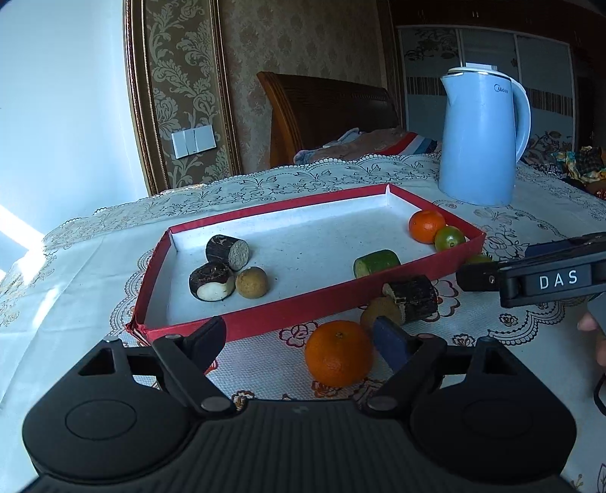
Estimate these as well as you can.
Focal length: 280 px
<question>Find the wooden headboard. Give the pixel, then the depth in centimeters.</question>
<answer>(326, 102), 143.9 cm</answer>
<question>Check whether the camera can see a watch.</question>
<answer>No</answer>
